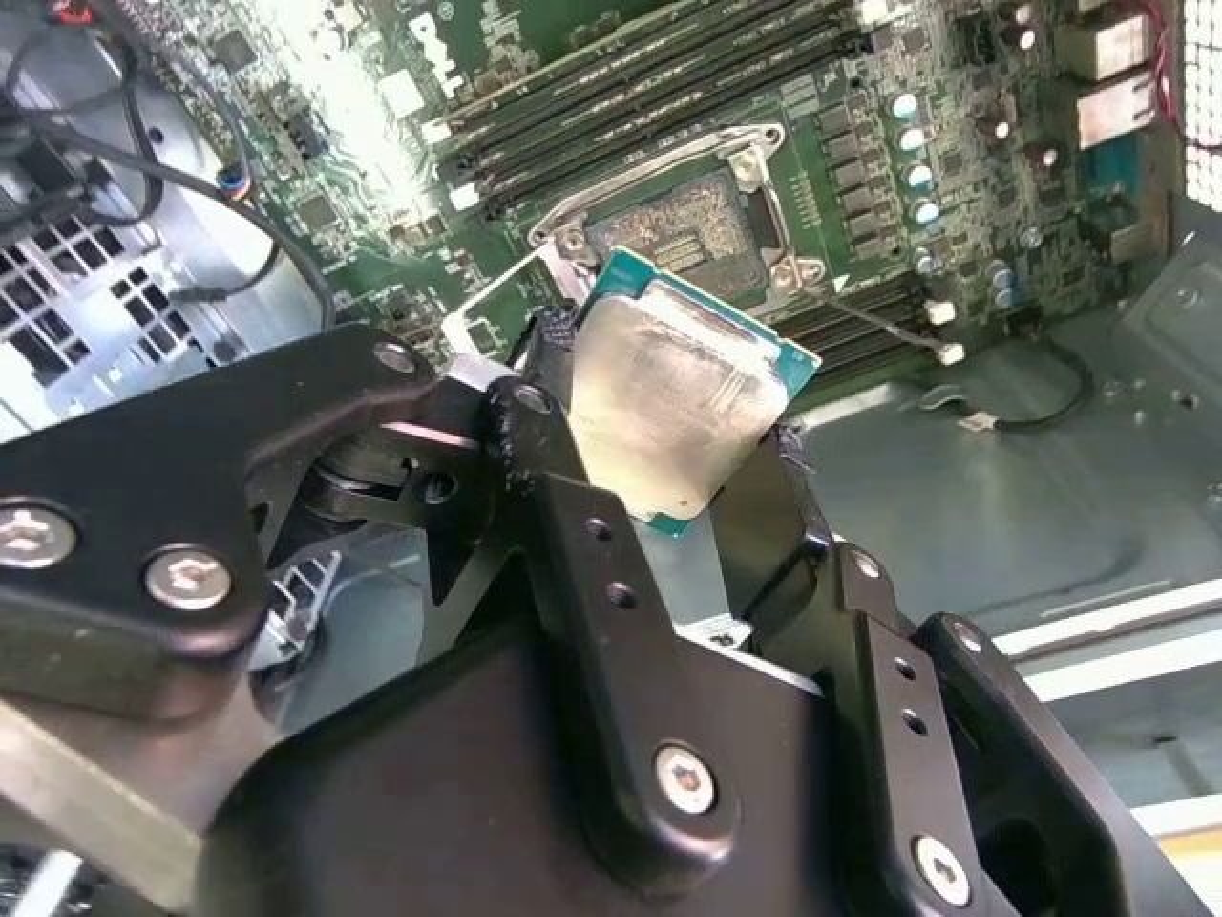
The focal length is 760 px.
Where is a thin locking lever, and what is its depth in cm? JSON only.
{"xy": [892, 327], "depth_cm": 31.2}
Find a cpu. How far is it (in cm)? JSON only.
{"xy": [673, 405], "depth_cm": 14.5}
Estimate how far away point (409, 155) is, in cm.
27.9
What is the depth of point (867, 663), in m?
0.09
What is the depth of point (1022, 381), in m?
0.30
